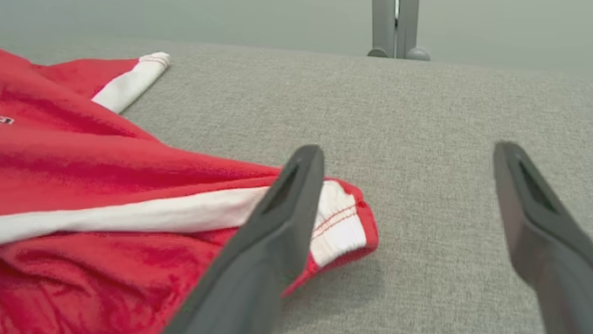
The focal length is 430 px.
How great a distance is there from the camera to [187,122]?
319 millimetres

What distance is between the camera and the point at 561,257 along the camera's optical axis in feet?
0.224

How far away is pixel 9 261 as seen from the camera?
0.202 m

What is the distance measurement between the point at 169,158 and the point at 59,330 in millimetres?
80

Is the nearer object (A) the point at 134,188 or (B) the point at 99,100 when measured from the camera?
(A) the point at 134,188

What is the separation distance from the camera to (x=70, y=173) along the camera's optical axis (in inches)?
9.08

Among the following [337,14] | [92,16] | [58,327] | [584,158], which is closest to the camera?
[58,327]

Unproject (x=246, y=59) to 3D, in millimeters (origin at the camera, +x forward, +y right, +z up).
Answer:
(413, -45, 100)

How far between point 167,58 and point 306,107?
144 mm

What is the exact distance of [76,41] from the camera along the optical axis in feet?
1.573

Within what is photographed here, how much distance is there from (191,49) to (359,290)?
0.327 metres

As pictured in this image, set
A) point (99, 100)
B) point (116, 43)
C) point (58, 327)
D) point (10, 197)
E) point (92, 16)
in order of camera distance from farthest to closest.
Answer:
point (92, 16)
point (116, 43)
point (99, 100)
point (10, 197)
point (58, 327)

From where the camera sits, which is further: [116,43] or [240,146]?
[116,43]

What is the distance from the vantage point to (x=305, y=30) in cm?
70.6

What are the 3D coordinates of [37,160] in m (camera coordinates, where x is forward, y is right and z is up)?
(0.233, -0.121, 0.004)

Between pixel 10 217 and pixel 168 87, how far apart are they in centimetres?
17.9

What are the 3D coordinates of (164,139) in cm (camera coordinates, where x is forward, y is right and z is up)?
(30.5, -8.3, 1.9)

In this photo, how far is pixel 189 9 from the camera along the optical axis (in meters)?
0.745

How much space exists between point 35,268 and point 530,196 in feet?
0.631

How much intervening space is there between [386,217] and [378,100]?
0.121 m

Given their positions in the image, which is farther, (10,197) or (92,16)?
(92,16)

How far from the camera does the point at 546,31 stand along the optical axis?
1.889ft

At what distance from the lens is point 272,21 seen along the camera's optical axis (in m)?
0.713
